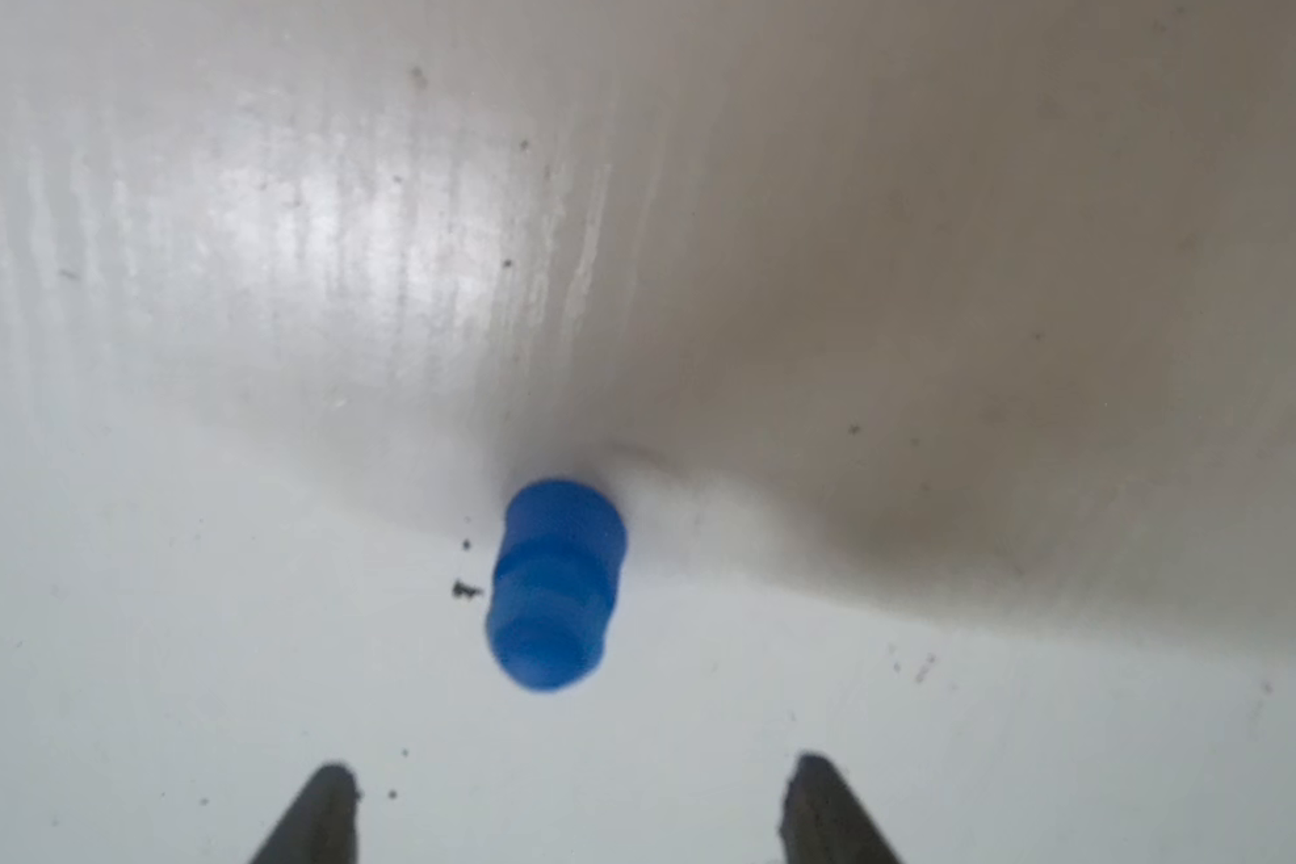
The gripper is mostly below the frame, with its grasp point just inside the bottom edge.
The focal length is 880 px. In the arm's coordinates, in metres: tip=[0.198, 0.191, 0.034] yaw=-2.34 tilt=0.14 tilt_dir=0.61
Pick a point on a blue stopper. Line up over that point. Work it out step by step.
Blue stopper: at (562, 553)
Spot straight below the gripper: (588, 605)
Gap right in the picture ≈ -0.003 m
Gap up in the picture ≈ 0.017 m
Picture right, in the arm's axes = (cos(yaw), sin(yaw)) = (cos(-2.34), sin(-2.34)) = (-0.696, -0.718)
Picture up, in the arm's axes = (-sin(yaw), cos(yaw)) = (0.718, -0.696)
Move = gap right * picture right + gap up * picture up = -0.003 * (-0.696, -0.718) + 0.017 * (0.718, -0.696) = (0.014, -0.010) m
New position = tip + move = (0.198, 0.191) + (0.014, -0.010) = (0.212, 0.181) m
Distance to move = sqrt(0.014^2 + (-0.010)^2) = 0.017 m
Lined up to begin with (within 0.02 m)? 0.017 < 0.02, so yes
